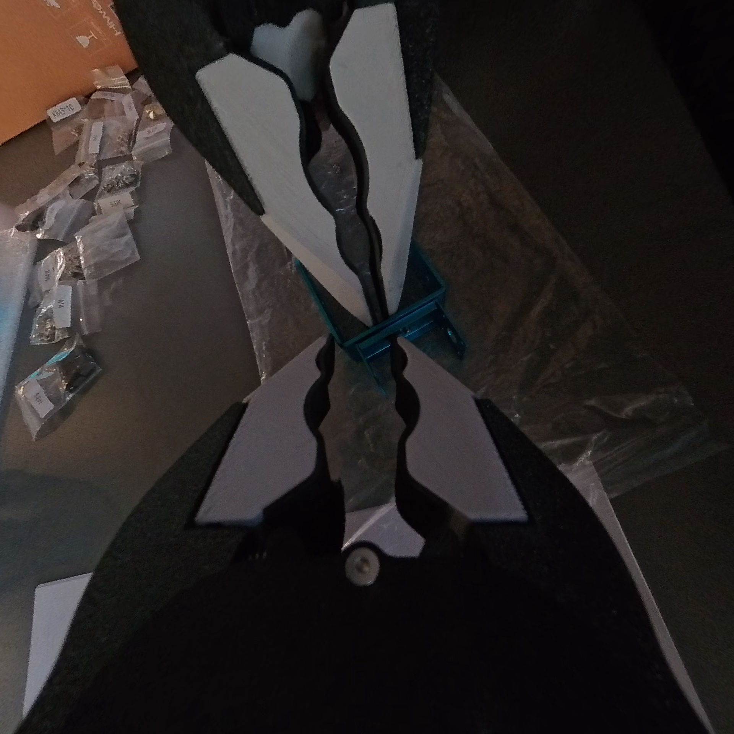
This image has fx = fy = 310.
Estimate how far from the lens the spot at pixel x=653, y=483 is. I need it in mm. Write numbers in words.
one hundred twenty-three millimetres
The spot at pixel x=33, y=167 is less than 220 millimetres from camera, true? Reply YES or NO.
NO
Tell me if the spot at pixel x=299, y=358 is nearer to the camera than 50 millimetres. Reply YES or NO.
NO
Measure the straight-line distance from the spot at pixel x=309, y=383 to the spot at pixel x=582, y=26. I need it in mm. Write numbers in words.
two hundred eighty-seven millimetres
